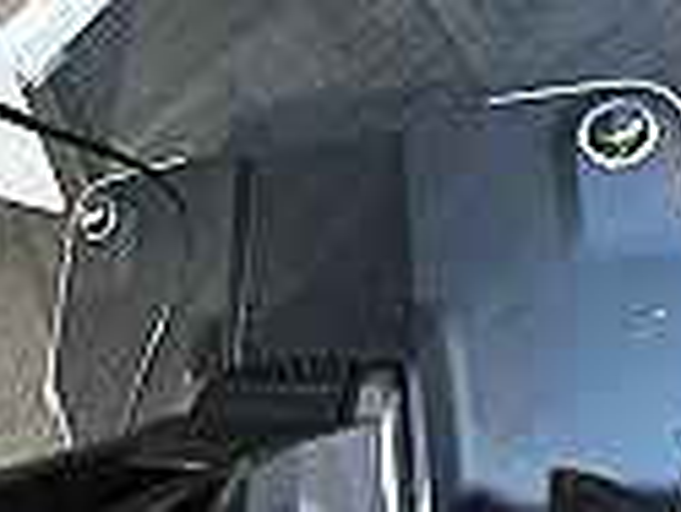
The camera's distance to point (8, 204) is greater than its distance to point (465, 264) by 54.0 cm.
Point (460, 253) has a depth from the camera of 43.1 cm.
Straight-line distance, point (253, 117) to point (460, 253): 51.4 cm.
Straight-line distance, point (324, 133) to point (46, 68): 63.4 cm.
